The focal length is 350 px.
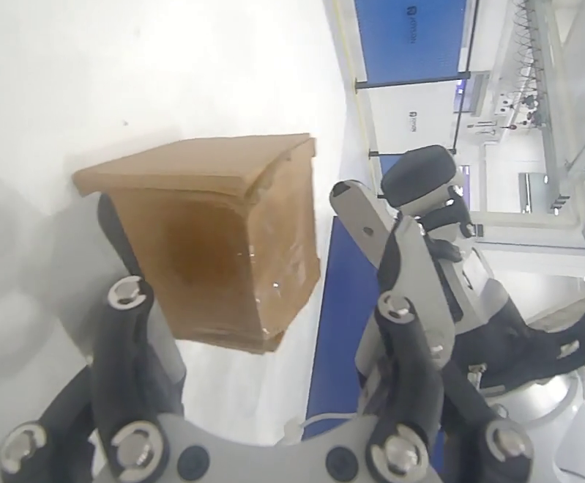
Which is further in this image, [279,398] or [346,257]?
[346,257]

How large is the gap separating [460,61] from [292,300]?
13.903 ft

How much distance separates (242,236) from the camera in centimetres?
11.3

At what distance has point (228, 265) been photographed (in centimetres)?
11.2

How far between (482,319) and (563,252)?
7573 millimetres

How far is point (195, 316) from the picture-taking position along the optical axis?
126 millimetres

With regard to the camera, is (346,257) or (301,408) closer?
(301,408)

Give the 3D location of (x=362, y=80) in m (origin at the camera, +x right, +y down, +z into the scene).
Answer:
(0.799, -1.843, 3.949)

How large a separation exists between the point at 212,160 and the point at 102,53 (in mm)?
83

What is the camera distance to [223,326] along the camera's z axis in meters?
0.124

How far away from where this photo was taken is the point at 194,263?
11.5cm

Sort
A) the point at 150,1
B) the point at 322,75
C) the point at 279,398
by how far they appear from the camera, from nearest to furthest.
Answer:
the point at 150,1 → the point at 279,398 → the point at 322,75

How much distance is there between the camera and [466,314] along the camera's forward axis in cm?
20.5

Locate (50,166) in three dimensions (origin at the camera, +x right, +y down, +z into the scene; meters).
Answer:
(-0.096, -0.029, 0.131)

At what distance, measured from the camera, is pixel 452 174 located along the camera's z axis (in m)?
0.259

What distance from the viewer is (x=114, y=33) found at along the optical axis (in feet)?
0.500

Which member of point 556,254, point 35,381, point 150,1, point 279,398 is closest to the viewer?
point 35,381

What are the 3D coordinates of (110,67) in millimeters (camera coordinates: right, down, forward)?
(-85, -81, 153)

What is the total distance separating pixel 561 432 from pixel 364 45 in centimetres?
400.7

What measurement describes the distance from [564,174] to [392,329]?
8070mm

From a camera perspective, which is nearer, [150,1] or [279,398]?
[150,1]

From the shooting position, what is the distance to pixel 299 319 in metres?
0.463

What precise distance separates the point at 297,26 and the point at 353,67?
3.860m
